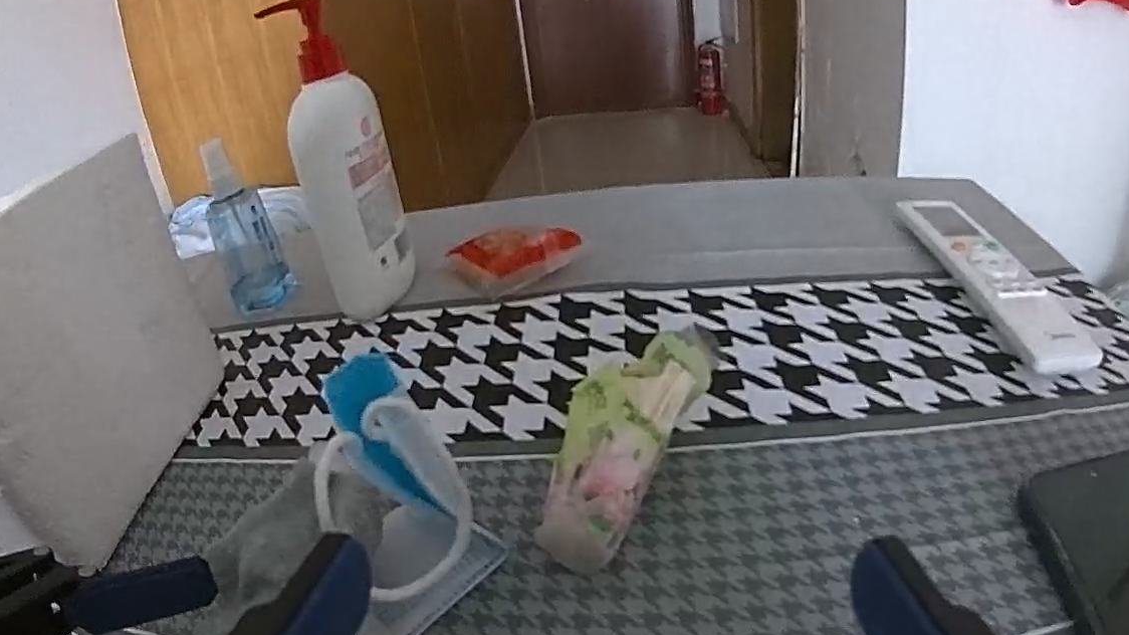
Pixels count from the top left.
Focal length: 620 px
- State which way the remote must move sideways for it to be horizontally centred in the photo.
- Left
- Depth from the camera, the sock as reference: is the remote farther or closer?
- Farther
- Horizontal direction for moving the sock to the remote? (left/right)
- Right
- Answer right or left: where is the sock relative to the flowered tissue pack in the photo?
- Left
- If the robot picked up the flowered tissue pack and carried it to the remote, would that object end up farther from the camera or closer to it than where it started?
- Farther
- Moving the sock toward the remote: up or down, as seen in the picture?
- Up
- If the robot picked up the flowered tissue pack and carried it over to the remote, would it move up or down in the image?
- Up
